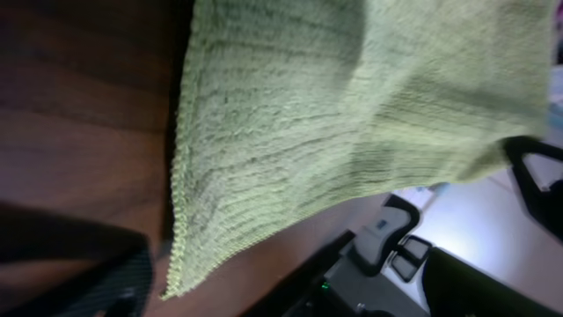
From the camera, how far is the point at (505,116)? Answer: The point at (505,116) sits about 22.1 centimetres away.
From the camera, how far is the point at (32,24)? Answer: The point at (32,24) sits about 4.4 centimetres away.
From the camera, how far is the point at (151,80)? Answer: The point at (151,80) sits about 6.5 centimetres away.
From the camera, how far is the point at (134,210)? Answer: The point at (134,210) sits about 8.7 centimetres away.
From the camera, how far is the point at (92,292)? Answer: The point at (92,292) sits about 6.7 centimetres away.
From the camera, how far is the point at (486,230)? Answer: The point at (486,230) sits about 275.9 centimetres away.
